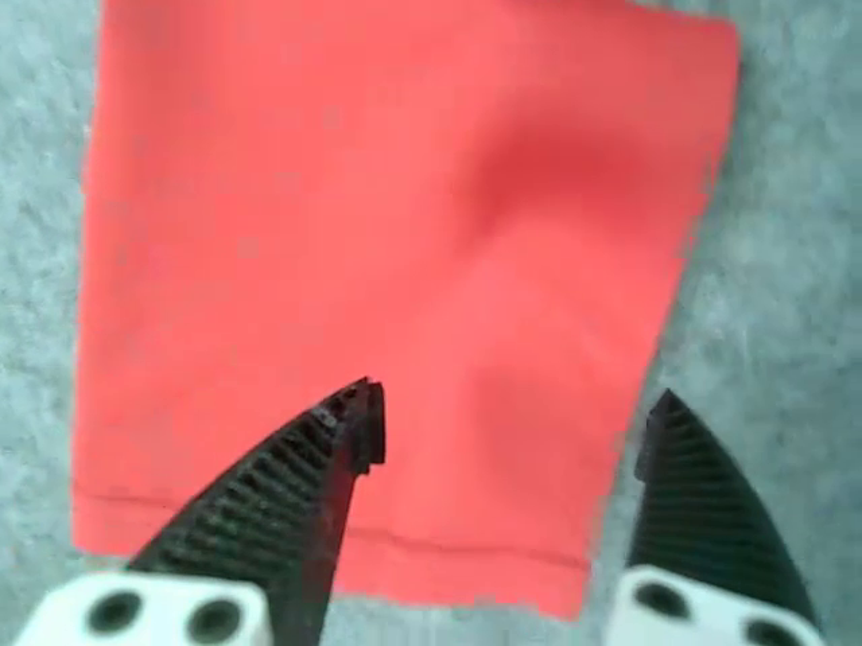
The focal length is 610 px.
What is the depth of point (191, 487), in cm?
21.1
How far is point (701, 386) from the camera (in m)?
0.183
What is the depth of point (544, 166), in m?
0.161
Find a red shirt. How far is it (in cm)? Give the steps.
Pixel: (391, 242)
Endpoints: (84, 259), (665, 315)
Apparent size = √((665 - 84)² + (315 - 259)²) = 584 px
Actual size ≈ 17.1 cm
Distance = focal length × actual size / apparent size = 610 × 17.1 / 584 = 17.9 cm
